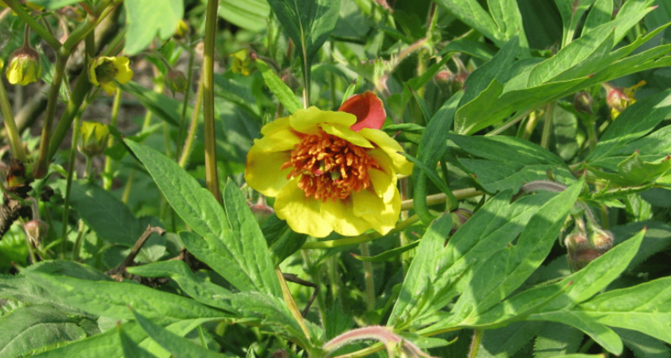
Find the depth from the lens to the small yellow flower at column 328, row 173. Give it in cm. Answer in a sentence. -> Looking through the camera, the small yellow flower at column 328, row 173 is about 36.6 centimetres away.
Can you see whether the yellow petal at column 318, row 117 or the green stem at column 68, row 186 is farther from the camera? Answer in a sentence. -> When the yellow petal at column 318, row 117 and the green stem at column 68, row 186 are compared by camera distance, the farther is the green stem.
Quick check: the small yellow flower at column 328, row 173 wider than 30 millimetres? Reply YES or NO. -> YES.
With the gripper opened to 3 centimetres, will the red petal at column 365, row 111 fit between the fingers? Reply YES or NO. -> YES.
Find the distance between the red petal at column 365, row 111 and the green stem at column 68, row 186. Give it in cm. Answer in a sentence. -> Going straight from the red petal at column 365, row 111 to the green stem at column 68, row 186 covers 16.8 centimetres.
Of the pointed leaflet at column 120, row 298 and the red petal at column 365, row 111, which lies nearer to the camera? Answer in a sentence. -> Of the red petal at column 365, row 111 and the pointed leaflet at column 120, row 298, the one nearer the lens is the pointed leaflet.
